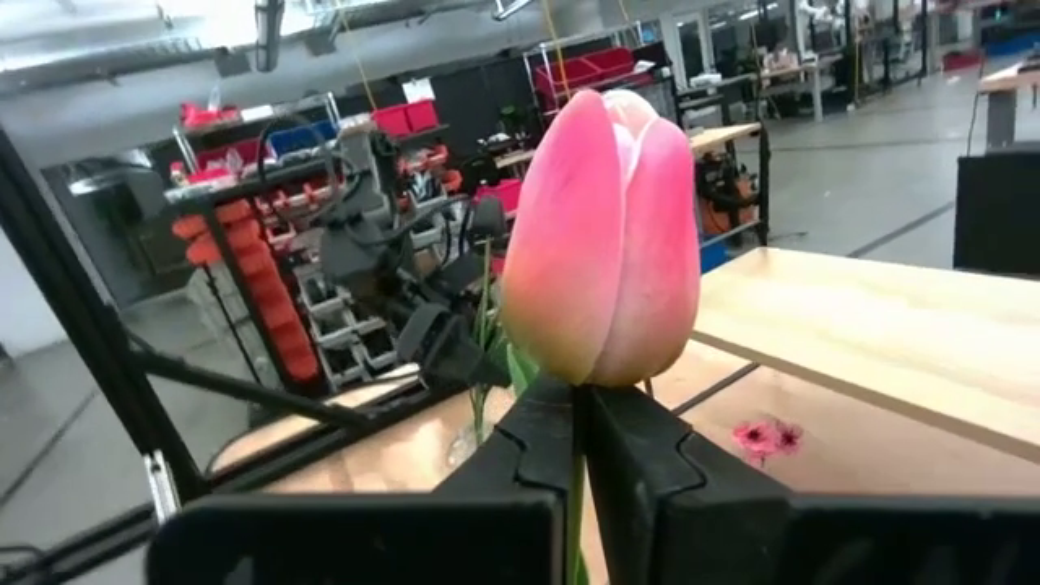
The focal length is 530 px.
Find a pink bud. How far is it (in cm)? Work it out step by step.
Pixel: (602, 236)
Opposite edges: (599, 93), (599, 384)
Size in pixels = 384 − 93 = 291 px
Actual size ≈ 4.9 cm
Distance = focal length × actual size / size in pixels = 530 × 4.9 / 291 = 8.9 cm
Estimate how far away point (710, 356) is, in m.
0.70
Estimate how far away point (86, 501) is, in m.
2.46
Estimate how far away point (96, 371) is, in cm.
59.2
